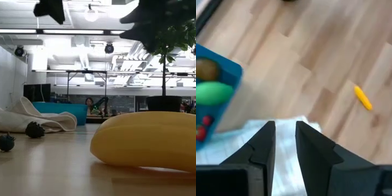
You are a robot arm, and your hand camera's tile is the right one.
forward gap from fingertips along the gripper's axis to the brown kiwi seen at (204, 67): 10.4 in
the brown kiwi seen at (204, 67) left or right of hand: left
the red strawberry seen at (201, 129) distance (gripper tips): 11.8 in
